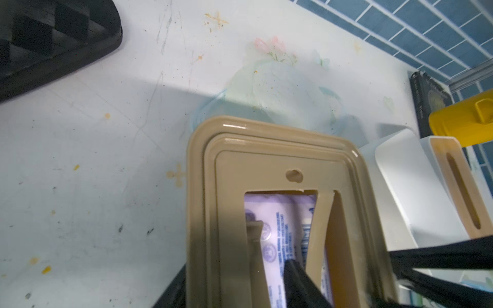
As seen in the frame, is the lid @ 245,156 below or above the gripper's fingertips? above
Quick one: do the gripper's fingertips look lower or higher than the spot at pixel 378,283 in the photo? higher
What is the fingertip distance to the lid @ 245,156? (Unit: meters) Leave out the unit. 0.055
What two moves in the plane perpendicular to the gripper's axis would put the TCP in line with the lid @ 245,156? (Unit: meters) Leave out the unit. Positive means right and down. (0.002, -0.050)
